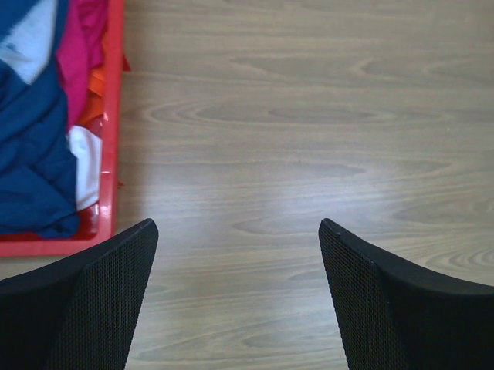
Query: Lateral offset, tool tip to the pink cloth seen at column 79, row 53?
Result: 17.9 cm to the left.
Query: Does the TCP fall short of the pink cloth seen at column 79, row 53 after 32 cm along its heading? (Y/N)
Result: N.
